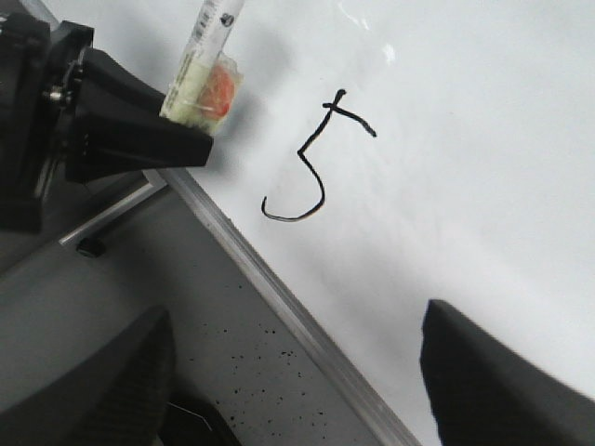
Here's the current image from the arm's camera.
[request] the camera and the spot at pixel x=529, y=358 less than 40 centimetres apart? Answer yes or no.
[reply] Yes
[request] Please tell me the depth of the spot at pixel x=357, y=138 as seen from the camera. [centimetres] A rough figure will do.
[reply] 25
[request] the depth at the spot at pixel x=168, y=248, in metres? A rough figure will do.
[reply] 1.36
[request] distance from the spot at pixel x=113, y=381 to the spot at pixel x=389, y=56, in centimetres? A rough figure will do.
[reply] 21
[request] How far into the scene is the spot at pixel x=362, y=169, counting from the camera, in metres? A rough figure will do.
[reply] 0.25
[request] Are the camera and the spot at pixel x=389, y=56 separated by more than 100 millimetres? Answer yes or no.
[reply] Yes
